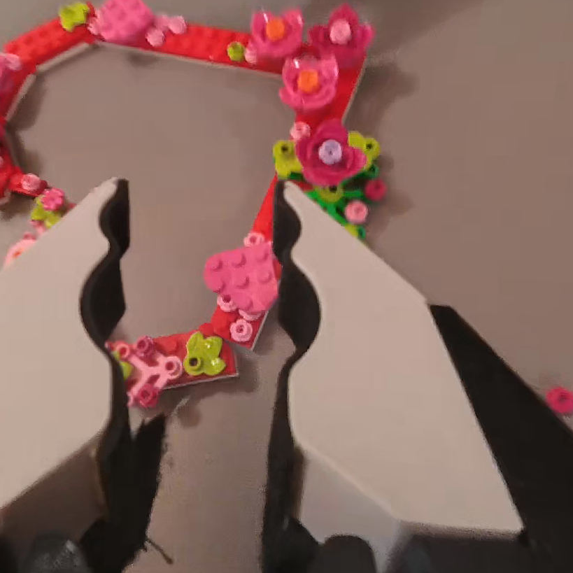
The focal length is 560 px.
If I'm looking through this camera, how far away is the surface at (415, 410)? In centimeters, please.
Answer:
Approximately 8.1cm
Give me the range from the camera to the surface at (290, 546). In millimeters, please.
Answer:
Approximately 179mm
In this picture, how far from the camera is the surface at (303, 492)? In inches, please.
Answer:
Approximately 3.0in
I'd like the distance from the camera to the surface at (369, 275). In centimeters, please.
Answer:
Approximately 10.4cm
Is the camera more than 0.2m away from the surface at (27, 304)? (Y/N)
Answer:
N
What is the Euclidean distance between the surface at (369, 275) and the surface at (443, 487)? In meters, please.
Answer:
Approximately 0.041m
